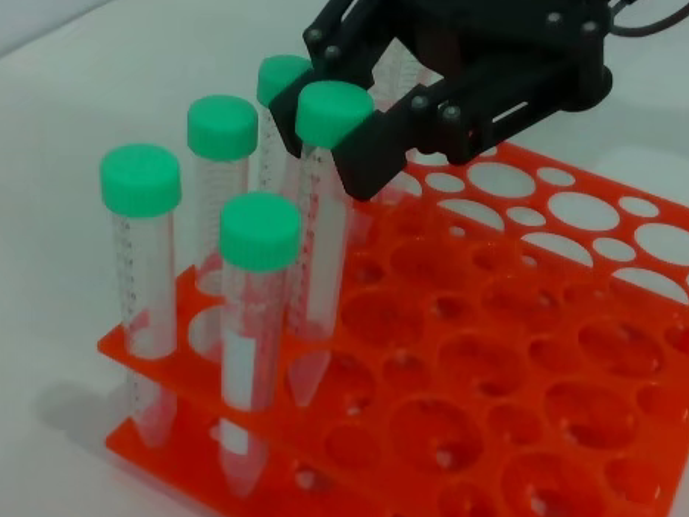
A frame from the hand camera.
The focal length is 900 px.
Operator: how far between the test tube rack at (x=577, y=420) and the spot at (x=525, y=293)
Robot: About 0.056m apart.
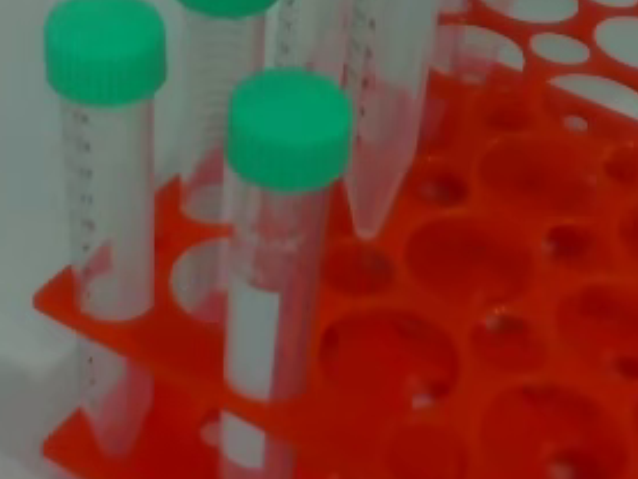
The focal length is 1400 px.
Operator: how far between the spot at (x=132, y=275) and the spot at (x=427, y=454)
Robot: About 0.065m apart.
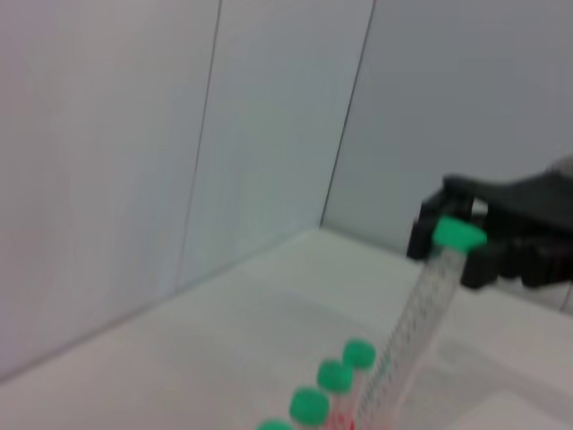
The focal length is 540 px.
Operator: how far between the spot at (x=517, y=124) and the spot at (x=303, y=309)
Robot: About 0.389m apart.
